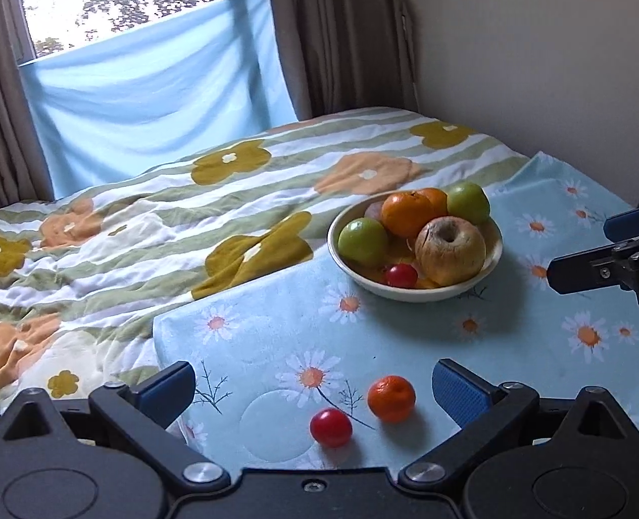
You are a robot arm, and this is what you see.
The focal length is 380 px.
Range to the surface at <76, 104>? Reply in plain English.
=> Roughly 47.6 inches.
How far from the camera would you say the surface at <53, 130> is? Reply in plain English.
=> It's roughly 47.7 inches from the lens.
Quick one: depth of the surface at <553, 93>? Reply in plain English.
=> 35.1 inches, roughly.
Say the depth of the surface at <199, 183>. Reply in plain English.
=> It's about 42.5 inches away.
Estimate the camera's range to the surface at <206, 99>. Reply in plain English.
=> I'd say 56.8 inches.
How far off is the surface at <520, 202> from whoever took this picture? Reply in plain English.
=> About 19.5 inches.
